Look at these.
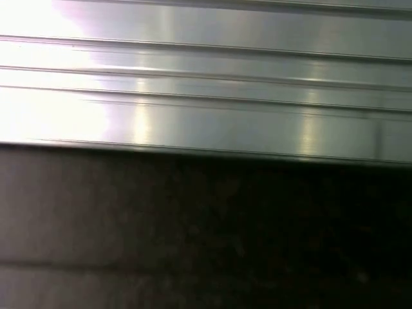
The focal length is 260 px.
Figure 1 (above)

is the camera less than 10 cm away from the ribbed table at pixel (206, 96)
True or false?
false
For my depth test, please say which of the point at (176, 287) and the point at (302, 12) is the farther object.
point at (302, 12)
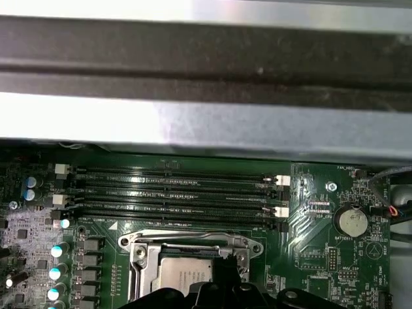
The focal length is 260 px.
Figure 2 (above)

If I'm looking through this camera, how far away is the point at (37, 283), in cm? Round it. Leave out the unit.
18
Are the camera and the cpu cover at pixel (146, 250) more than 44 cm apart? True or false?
false
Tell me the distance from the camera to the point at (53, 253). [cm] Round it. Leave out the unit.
17
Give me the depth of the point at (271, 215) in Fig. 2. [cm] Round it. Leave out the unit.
18
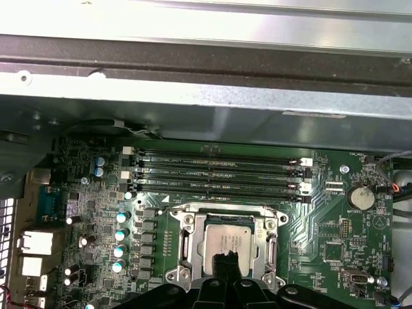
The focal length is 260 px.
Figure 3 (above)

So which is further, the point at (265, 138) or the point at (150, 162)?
point at (150, 162)
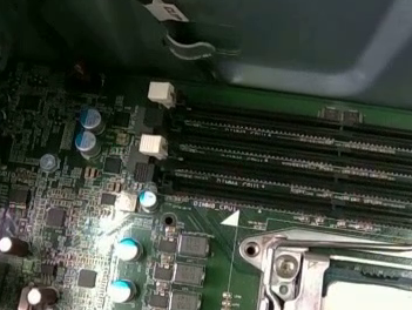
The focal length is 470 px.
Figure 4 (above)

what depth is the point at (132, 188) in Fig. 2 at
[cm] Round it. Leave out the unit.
18
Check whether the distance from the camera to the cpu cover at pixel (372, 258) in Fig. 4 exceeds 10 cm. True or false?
true
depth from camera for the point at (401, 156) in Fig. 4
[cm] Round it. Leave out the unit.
18
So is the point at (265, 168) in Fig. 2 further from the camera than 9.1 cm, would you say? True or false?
true
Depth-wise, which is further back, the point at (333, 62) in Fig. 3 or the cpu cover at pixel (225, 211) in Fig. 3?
cpu cover at pixel (225, 211) in Fig. 3
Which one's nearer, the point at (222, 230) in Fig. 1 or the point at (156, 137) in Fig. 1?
point at (222, 230) in Fig. 1
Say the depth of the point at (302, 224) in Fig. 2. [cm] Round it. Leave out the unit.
18
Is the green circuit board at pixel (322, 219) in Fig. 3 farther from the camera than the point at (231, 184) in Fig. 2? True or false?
true
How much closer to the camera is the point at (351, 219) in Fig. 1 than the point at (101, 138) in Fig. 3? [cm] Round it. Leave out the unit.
6
